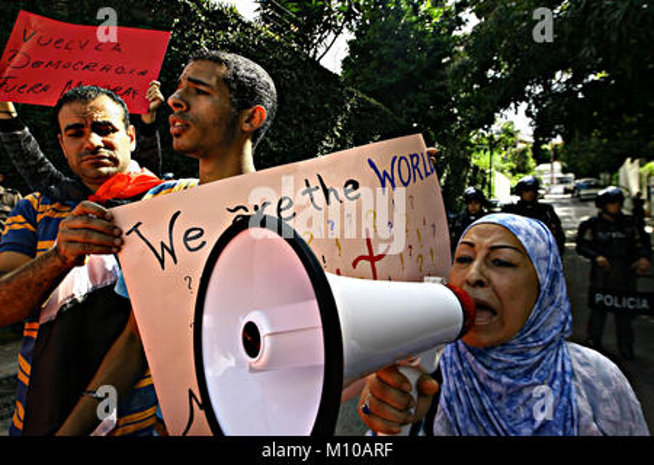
Operator: Compute the depth of the woman in blue hijab in camera coordinates. Use a full sentence.
Robot: The woman in blue hijab lies at roughly 0.892 metres from the camera.
Operator: Compute the depth of the blue headscarf in camera coordinates. Use a full sentence.
Robot: The blue headscarf lies at roughly 0.885 metres from the camera.
Operator: Compute the depth of the white megaphone in camera coordinates. Use a full sentence.
Robot: The white megaphone lies at roughly 0.582 metres from the camera.
Operator: Compute the depth of the man holding sign at (221, 153) in camera coordinates. Use a full sentence.
Robot: The man holding sign at (221, 153) lies at roughly 0.928 metres from the camera.
Operator: Compute the depth of the surface at (313, 345) in camera coordinates. Use a full sentence.
Robot: The surface at (313, 345) lies at roughly 0.581 metres from the camera.
